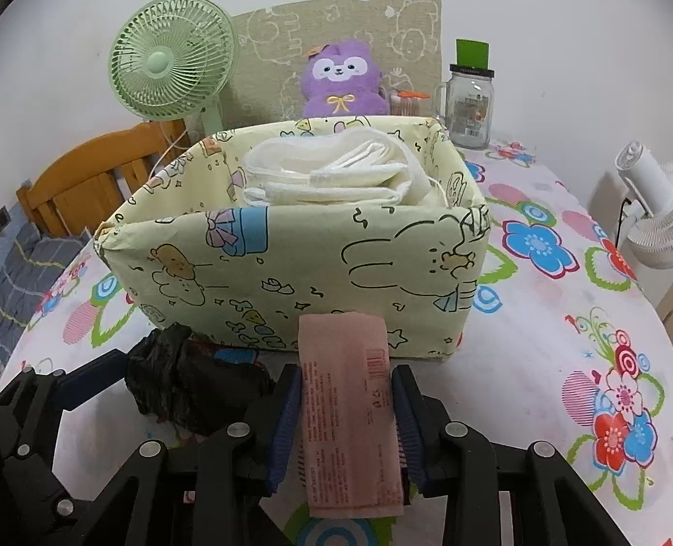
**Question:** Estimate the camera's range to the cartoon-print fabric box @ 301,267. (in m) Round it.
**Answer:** 0.12 metres.

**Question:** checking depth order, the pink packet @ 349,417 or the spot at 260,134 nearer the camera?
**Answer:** The pink packet @ 349,417.

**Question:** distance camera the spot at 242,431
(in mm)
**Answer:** 73 millimetres.

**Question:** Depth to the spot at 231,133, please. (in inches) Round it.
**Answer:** 9 inches.

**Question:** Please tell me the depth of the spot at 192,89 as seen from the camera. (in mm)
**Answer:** 340 millimetres.

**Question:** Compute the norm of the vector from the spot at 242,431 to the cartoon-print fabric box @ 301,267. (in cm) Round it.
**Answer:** 7 centimetres.

